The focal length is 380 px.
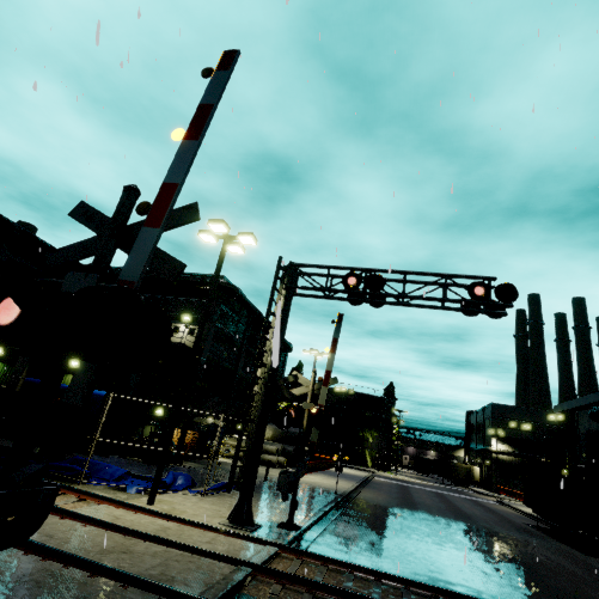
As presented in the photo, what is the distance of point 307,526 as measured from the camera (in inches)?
552

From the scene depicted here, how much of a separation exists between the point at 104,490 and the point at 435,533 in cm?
1484

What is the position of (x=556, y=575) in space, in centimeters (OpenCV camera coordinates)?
(967, 1031, 1495)

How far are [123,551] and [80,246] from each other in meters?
7.02

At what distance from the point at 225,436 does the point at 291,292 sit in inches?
1099

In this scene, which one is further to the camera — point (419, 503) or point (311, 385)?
point (419, 503)

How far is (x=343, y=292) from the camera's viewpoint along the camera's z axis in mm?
13689

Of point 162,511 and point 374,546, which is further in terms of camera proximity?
point 374,546

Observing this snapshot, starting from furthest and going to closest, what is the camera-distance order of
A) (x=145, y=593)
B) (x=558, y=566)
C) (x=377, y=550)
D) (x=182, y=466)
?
(x=182, y=466) → (x=558, y=566) → (x=377, y=550) → (x=145, y=593)

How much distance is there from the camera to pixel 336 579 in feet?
31.6

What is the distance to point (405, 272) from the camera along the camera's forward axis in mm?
13411

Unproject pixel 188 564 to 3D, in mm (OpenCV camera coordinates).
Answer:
(-2274, 5417, 8311)

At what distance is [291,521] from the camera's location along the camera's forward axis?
516 inches

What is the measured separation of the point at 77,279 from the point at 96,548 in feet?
22.9

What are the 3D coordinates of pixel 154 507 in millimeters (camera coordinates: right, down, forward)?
(-4505, 6446, 12529)

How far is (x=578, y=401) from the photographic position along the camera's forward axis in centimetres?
3637

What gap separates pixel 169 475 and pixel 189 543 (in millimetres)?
7557

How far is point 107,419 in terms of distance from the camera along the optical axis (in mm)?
23351

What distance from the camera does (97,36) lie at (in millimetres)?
2359

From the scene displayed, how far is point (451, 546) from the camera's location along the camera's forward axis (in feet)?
54.3

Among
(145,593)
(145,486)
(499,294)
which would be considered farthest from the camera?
(145,486)

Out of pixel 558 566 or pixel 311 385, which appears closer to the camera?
pixel 311 385

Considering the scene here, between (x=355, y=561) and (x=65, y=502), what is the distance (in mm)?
8571
